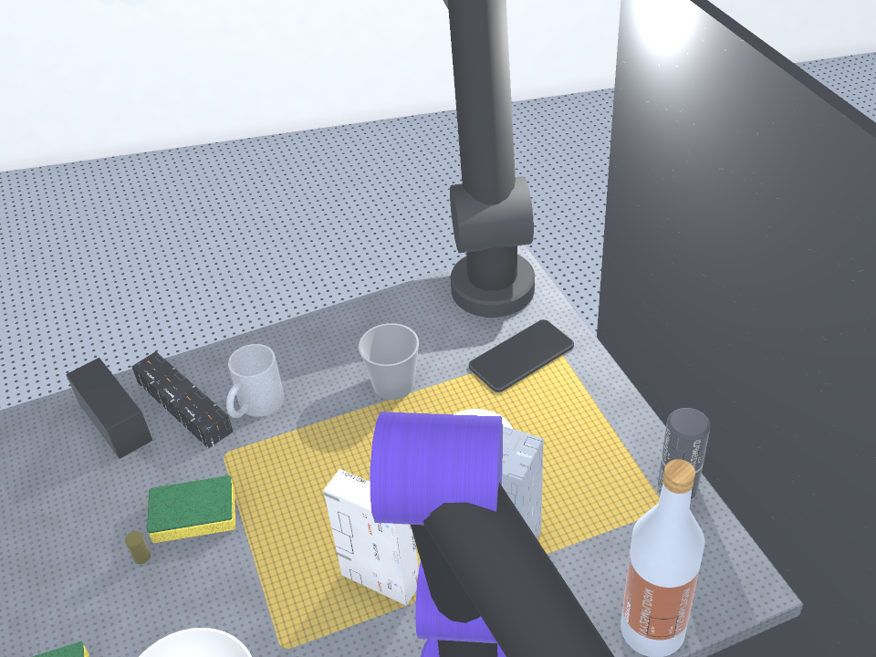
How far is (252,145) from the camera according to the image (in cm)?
366.4

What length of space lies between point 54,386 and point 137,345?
25.1cm

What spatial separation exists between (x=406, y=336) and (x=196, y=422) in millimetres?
324

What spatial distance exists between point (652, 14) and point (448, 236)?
1803mm

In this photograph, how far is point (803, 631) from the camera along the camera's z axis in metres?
1.603

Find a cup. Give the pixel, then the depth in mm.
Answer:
(391,350), 1537 mm

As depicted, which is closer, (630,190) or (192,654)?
(192,654)

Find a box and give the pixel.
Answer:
[370, 542]

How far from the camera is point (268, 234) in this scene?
329.4 centimetres

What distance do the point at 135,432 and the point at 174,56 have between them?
229.3 centimetres

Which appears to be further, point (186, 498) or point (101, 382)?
point (101, 382)

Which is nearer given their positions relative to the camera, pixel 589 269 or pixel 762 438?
pixel 762 438

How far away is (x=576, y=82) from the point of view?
148.19 inches

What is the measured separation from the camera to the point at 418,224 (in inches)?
129.46

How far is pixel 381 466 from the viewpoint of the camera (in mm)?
755

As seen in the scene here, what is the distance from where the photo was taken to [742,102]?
4.340ft

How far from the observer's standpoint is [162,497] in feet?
4.514

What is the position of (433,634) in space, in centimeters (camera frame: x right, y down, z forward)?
(-0.4, 31.5, 106.1)

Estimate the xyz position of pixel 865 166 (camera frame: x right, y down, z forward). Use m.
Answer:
(0.474, -0.179, 1.143)
